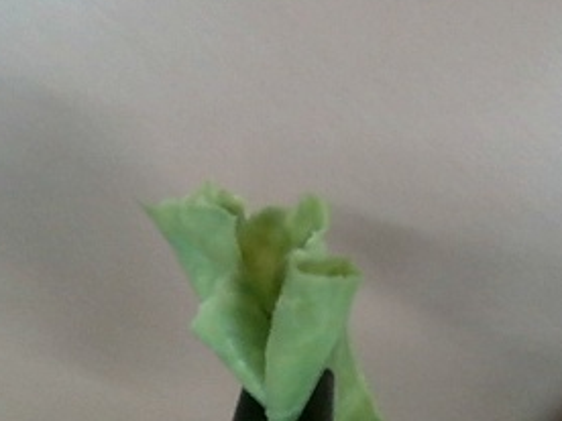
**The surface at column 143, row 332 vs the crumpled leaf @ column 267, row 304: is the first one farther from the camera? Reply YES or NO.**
YES

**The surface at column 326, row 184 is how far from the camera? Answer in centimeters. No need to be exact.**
29 cm

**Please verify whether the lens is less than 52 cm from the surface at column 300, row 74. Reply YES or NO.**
YES

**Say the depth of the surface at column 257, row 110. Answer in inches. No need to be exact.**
11 in

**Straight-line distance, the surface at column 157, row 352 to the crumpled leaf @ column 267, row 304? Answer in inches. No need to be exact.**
6 in

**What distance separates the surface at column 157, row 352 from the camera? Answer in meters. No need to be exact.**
0.31 m

